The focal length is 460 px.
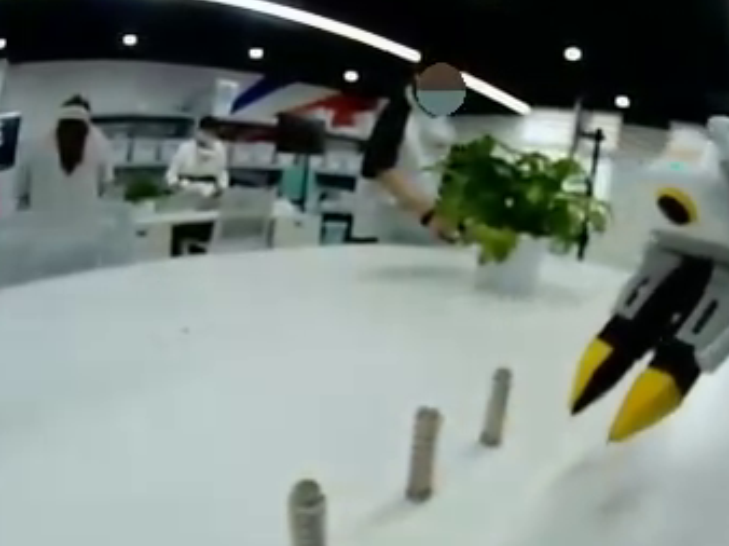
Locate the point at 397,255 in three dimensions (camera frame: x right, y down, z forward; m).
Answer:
(0.095, -0.050, 1.331)

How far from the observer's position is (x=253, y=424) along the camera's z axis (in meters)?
0.33

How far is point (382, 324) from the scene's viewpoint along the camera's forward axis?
623 mm

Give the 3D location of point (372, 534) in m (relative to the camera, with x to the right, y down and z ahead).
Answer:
(-0.002, 0.136, 0.216)

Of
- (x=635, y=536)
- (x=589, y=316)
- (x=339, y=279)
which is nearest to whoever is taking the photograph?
(x=635, y=536)

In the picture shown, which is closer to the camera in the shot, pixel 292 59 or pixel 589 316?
pixel 589 316

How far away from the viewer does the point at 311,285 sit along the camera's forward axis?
0.86 metres

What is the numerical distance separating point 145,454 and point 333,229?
3648 mm

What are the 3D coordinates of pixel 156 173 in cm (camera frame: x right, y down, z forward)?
(-205.2, -103.3, 408.1)

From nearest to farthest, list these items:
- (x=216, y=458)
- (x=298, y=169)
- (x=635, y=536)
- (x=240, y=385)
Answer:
(x=635, y=536) < (x=216, y=458) < (x=240, y=385) < (x=298, y=169)

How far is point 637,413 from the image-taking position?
0.672 feet

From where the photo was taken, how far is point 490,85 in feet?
15.39

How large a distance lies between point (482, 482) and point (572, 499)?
61 mm

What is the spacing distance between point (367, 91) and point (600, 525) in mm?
5357

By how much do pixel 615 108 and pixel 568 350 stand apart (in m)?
4.43

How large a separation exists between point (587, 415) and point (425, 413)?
0.23 m

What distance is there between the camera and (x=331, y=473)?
0.889 ft

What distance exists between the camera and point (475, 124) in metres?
5.03

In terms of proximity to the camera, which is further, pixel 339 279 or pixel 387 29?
pixel 387 29

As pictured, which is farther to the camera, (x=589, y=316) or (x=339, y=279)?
(x=339, y=279)

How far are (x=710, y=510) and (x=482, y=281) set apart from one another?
2.424ft

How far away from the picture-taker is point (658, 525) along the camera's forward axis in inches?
8.17

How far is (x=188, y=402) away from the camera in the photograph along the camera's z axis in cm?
35.9
